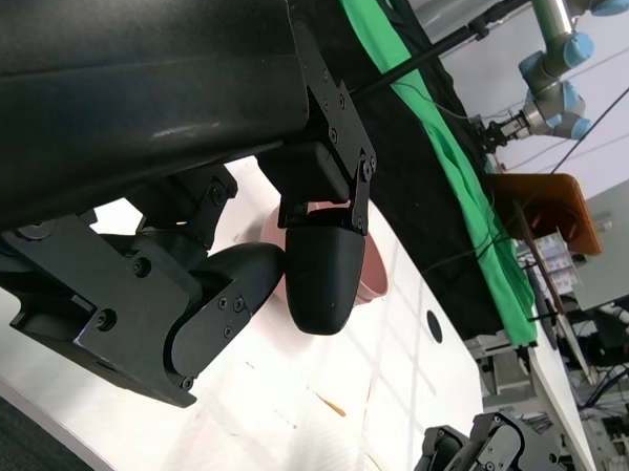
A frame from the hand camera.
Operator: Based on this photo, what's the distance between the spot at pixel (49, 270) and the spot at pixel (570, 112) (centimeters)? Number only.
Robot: 152.4
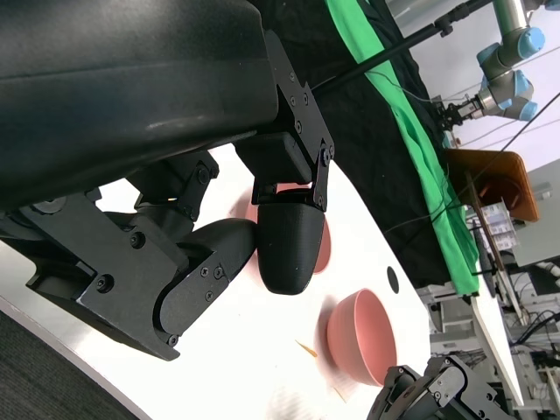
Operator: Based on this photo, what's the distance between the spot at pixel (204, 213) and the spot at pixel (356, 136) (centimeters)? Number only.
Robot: 63.7
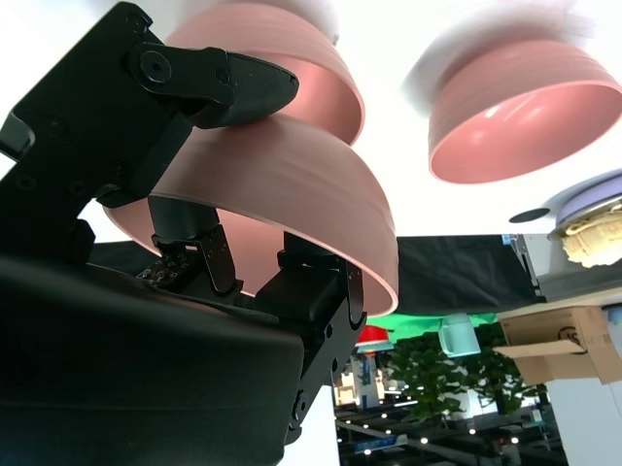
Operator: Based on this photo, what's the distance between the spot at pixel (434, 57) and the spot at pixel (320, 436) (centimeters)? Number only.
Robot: 204.1
